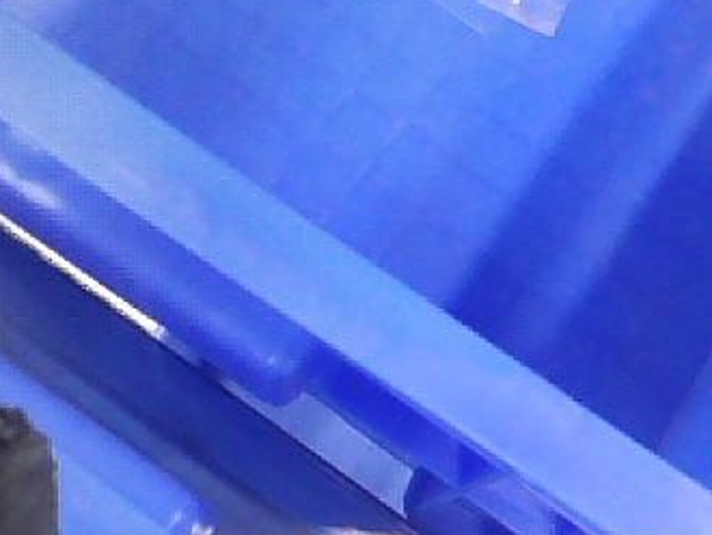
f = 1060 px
How far away from the viewer does the point at [333, 70] sit? Tell me briefly. -> 0.358 m.
How far away from the viewer does the point at [695, 387] sit? Tell me briefly. -> 0.339 m.
How far away from the viewer does the point at [590, 456] sit? Tell me briefly. -> 0.167 m.
